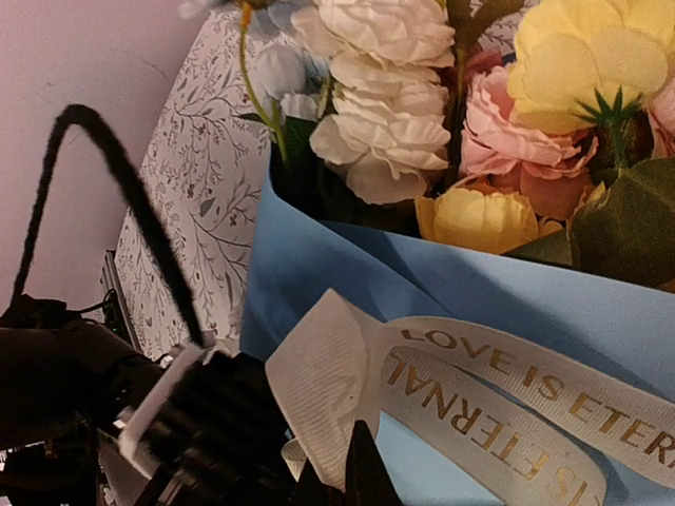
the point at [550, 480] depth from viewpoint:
82mm
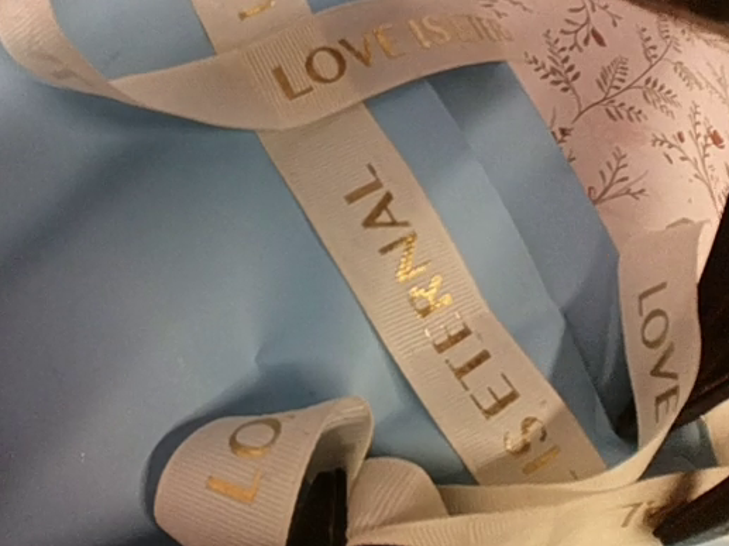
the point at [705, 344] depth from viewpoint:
88mm
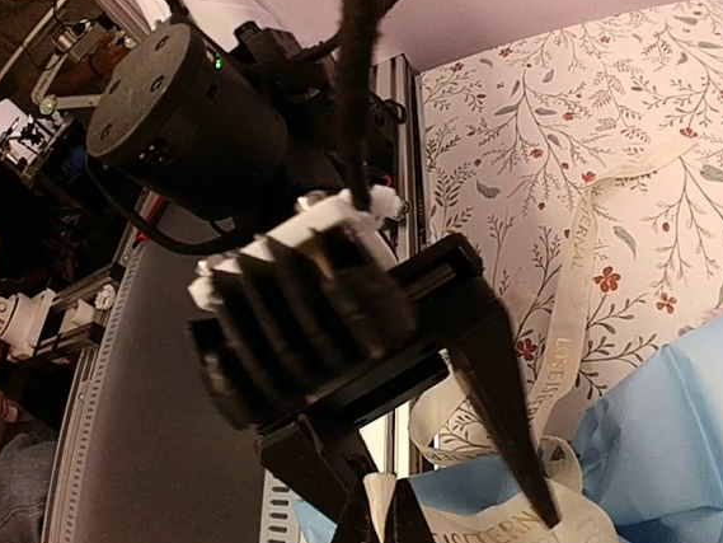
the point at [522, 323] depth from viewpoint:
287mm
